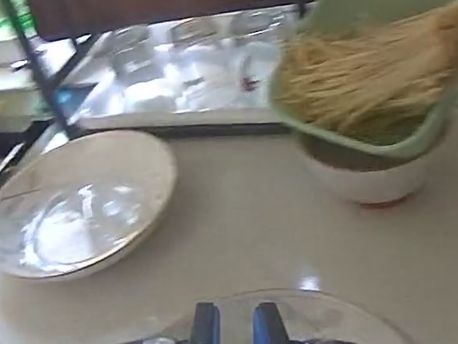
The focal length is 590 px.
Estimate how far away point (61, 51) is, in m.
0.745
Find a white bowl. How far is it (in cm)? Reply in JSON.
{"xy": [363, 180], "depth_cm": 40.6}
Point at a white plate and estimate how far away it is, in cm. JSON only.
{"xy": [74, 212], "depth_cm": 53.8}
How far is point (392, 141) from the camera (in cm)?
39.2
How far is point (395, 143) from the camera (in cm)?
39.1
